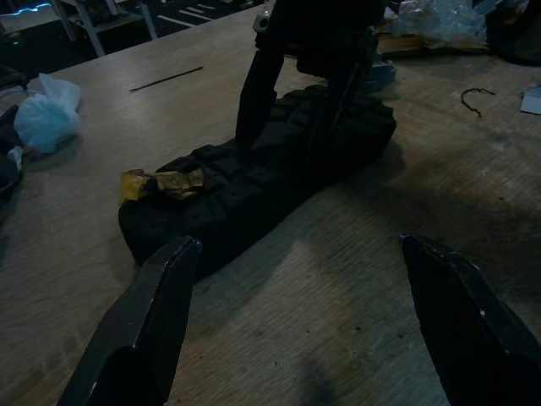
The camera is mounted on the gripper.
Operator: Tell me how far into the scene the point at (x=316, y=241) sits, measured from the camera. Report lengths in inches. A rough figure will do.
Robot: About 8 in.
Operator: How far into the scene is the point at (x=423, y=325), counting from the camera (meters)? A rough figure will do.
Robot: About 0.09 m.
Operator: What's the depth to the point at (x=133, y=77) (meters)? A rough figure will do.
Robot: About 0.44 m.
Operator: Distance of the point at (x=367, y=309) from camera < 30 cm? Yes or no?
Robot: Yes.
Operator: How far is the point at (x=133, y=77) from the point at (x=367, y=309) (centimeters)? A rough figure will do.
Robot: About 41 cm.
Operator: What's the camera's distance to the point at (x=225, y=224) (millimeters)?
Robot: About 187 mm.
